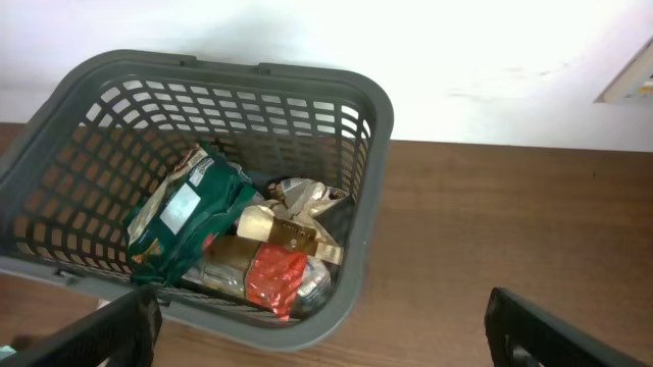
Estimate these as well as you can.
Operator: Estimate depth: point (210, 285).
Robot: 49.2 cm
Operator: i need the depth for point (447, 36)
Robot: 45.0 cm
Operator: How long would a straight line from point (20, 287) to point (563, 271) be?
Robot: 95.1 cm
